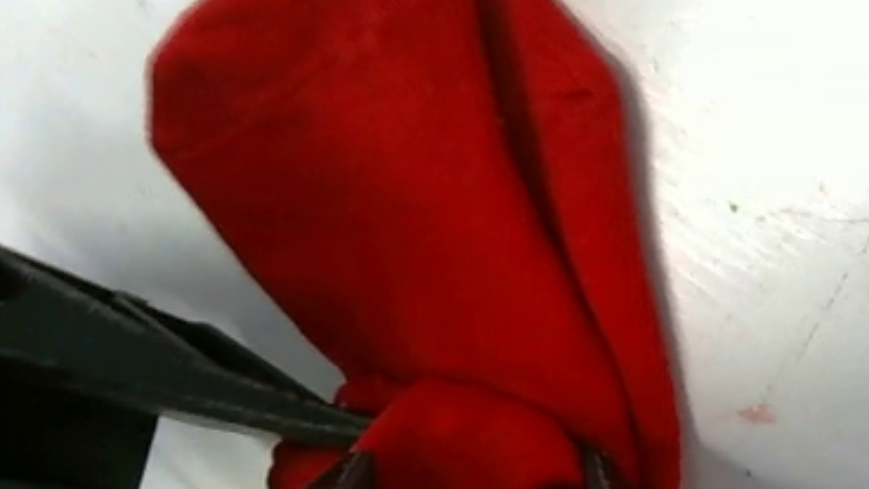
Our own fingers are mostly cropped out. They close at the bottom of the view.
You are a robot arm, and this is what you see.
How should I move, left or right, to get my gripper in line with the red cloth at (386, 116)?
left
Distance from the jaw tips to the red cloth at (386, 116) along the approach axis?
approx. 28 millimetres
